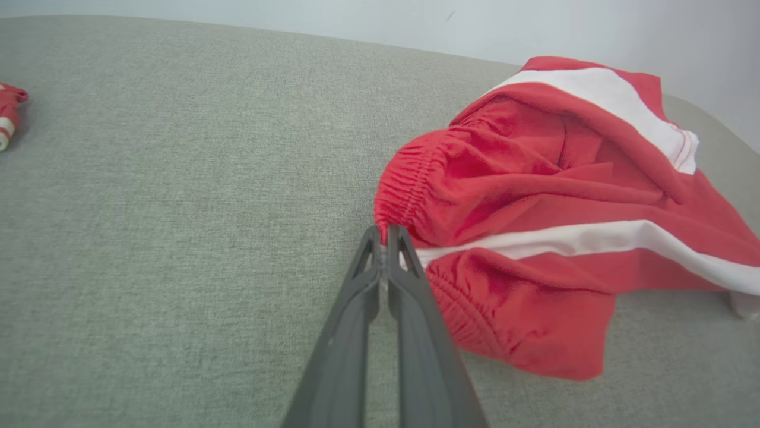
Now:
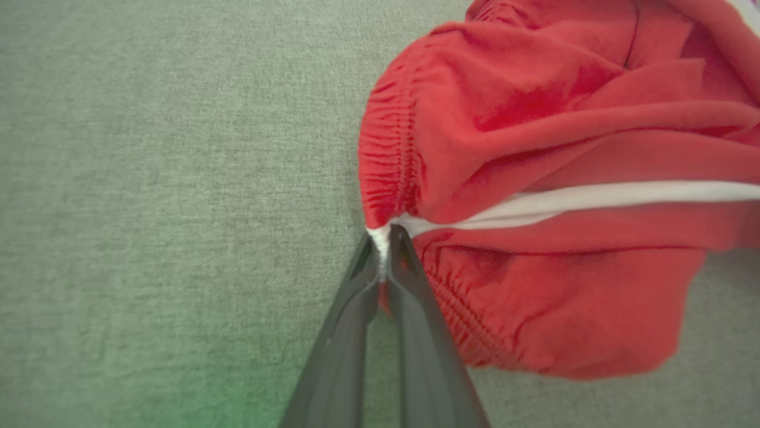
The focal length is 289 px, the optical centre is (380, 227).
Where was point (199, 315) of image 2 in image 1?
[263, 334]
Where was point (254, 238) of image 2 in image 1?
[299, 283]
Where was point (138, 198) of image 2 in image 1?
[222, 255]
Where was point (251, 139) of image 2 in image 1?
[296, 215]
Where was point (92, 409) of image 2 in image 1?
[191, 397]
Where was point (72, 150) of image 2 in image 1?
[174, 219]
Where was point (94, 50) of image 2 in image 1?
[182, 144]
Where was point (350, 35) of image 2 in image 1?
[362, 137]
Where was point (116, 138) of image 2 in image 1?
[204, 212]
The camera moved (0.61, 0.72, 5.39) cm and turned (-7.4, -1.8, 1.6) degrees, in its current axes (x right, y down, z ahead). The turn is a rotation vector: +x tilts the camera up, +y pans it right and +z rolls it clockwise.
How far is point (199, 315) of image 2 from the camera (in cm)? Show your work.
Same point in image 1: (263, 334)
Lens distortion: small
Corrected for the turn = (263, 334) rotated by (7.4, 1.8, -1.6) degrees = (280, 295)
Parallax in x = 280 - 199 = 81 px
Pixels from centre = 280 - 380 = -100 px
Depth = (focal length * move right - pixels from centre * move ahead) / parallax = (289 * 0.61 - (-100) * 5.39) / 81 = (176.29 - (-539)) / 81 = 715.29 / 81 = 8.8 cm
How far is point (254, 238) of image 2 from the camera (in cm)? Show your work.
Same point in image 1: (299, 283)
Lens distortion: small
Corrected for the turn = (299, 283) rotated by (7.4, 1.8, -1.6) degrees = (311, 247)
Parallax in x = 311 - 254 = 57 px
Pixels from centre = 311 - 380 = -69 px
Depth = (focal length * move right - pixels from centre * move ahead) / parallax = (289 * 0.61 - (-69) * 5.39) / 57 = (176.29 - (-371.91)) / 57 = 548.2 / 57 = 9.6 cm
